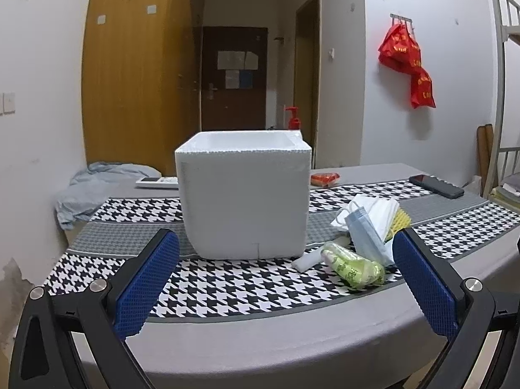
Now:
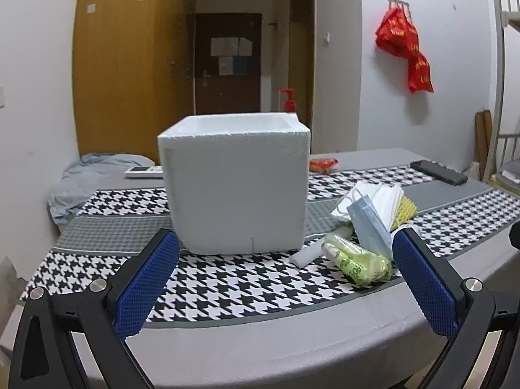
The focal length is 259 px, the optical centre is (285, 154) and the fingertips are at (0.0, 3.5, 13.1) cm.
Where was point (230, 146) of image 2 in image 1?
[238, 161]
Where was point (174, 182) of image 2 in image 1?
[188, 194]
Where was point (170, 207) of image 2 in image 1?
[183, 217]
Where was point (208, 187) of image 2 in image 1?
[219, 198]
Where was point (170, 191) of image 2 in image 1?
[184, 202]
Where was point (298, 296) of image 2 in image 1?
[299, 297]
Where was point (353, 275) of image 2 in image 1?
[349, 279]
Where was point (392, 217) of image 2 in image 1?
[387, 228]
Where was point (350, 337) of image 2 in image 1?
[344, 333]
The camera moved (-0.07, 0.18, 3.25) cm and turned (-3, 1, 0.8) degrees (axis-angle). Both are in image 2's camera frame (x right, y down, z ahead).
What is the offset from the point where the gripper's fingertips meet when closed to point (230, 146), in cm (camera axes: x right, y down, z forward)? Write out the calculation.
In image 1: (238, 161)
Lens distortion: small
With the camera's turn undone = (238, 161) rotated by (3, -1, -0.8) degrees = (233, 148)
Shift in x = 233 - 230 = 3 px, too small to triangulate
Estimated depth ≈ 26.0 cm
Right of the camera ≈ -5.7 cm
Down from the camera ≈ -0.9 cm
From the fingertips = (right, down, depth) - fingertips = (-5.7, -0.9, 26.0) - (0.0, 3.5, 13.1) = (-5.7, -4.4, 12.9) cm
Is that point where the fingertips would close? no
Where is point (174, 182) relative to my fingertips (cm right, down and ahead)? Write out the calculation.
In image 1: (188, 194)
Lens distortion: too large to triangulate
Estimated depth ≈ 25.9 cm
Right of the camera ≈ -12.0 cm
Down from the camera ≈ 3.0 cm
From the fingertips = (right, down, depth) - fingertips = (-12.0, 3.0, 25.9) - (0.0, 3.5, 13.1) = (-12.0, -0.5, 12.8) cm
Is that point where the fingertips would close? no
